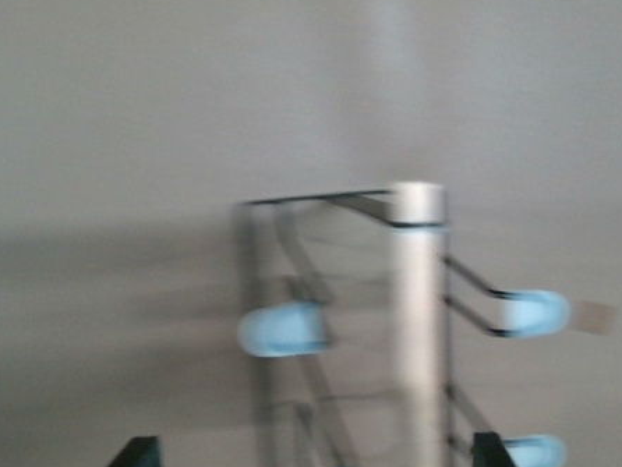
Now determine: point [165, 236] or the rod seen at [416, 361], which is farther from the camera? point [165, 236]
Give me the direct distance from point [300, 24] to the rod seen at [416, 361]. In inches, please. 9.1
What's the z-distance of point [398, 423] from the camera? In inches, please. 15.2
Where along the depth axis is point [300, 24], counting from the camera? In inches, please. 13.7
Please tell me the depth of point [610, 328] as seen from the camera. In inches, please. 15.5
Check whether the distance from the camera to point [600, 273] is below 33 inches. Yes.
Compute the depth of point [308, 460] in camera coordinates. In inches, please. 15.1
